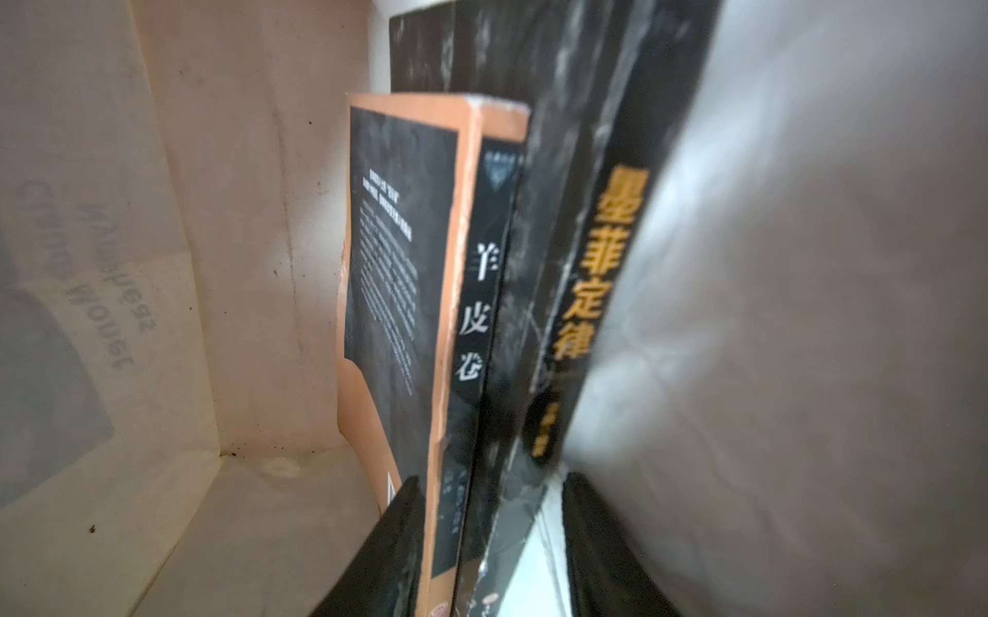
You point straight at the brown-and-black paperback at (x=400, y=278) after moving 1.0 in to the left and 2.0 in up.
